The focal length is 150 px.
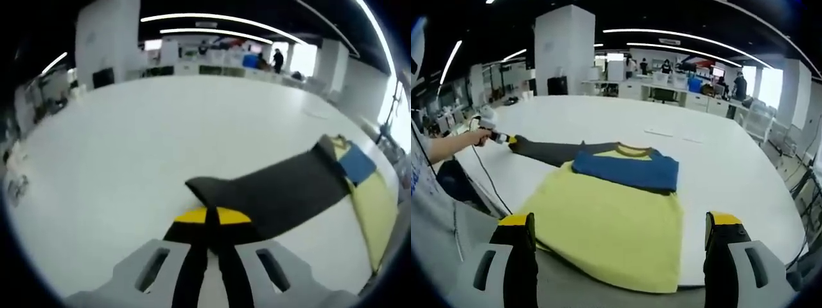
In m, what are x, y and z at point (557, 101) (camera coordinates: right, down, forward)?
(-0.518, -0.454, 1.164)

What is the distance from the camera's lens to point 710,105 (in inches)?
77.82

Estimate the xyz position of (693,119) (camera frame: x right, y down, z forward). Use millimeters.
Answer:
(497, -221, 854)

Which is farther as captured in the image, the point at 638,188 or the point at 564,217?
the point at 638,188

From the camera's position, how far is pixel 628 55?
171.91 inches

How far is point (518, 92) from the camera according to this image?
173.07 inches

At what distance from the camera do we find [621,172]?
41.7 centimetres

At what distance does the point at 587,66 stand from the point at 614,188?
10.947 ft

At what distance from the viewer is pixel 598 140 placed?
0.590m

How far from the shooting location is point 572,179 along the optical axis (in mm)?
392

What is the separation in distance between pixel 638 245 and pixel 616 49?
7.012m

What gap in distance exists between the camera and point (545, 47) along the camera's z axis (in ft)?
7.478

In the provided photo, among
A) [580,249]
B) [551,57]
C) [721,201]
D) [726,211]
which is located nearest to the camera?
[580,249]

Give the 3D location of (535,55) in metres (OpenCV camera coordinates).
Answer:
(-1.833, -2.189, 2.406)

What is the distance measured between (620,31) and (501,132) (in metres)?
5.881

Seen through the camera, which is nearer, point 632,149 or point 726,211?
point 726,211

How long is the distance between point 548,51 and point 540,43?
339mm

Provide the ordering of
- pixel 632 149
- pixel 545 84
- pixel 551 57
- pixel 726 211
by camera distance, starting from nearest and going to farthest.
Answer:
pixel 726 211 < pixel 632 149 < pixel 551 57 < pixel 545 84

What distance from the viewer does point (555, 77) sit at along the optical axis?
2506 mm

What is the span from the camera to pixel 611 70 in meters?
2.309

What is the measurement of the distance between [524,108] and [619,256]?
1.277m

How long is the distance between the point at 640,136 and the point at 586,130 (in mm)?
246

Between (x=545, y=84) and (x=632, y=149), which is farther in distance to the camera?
(x=545, y=84)
